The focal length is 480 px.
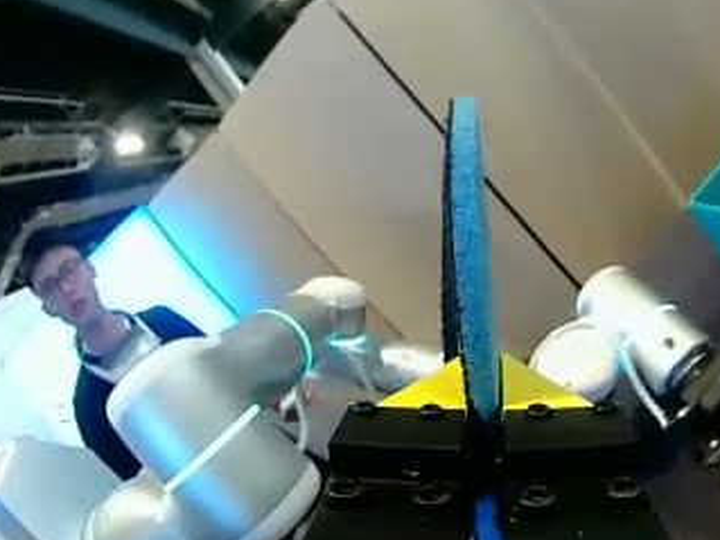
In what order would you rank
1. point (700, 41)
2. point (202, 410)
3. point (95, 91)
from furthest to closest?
point (95, 91)
point (700, 41)
point (202, 410)

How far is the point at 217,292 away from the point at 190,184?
0.51 metres

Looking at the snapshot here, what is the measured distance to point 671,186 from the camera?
1748 millimetres

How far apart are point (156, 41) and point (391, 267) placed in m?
5.17

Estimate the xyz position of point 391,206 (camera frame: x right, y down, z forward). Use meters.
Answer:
(0.122, -0.244, 1.829)

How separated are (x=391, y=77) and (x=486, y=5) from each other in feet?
1.63

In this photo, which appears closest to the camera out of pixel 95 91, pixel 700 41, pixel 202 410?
pixel 202 410

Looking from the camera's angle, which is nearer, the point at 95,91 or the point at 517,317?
the point at 517,317

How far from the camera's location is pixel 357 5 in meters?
1.51

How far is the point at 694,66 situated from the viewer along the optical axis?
1461mm

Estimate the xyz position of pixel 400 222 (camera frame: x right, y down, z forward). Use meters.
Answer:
(0.159, -0.185, 1.851)

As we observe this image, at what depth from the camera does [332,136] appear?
1768 mm

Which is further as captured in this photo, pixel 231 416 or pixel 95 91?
pixel 95 91

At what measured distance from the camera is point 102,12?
436.6 centimetres

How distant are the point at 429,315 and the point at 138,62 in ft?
18.84

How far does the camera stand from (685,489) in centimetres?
45.5

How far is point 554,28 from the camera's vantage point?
1.60 meters

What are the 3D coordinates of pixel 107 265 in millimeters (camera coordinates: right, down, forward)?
(-1055, 30, 1774)

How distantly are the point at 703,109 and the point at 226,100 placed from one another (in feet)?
19.90

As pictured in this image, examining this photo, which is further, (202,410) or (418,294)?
(418,294)

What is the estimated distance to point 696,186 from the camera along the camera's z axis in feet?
5.57

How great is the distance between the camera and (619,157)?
1.70m

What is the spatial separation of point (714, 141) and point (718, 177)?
135.0cm
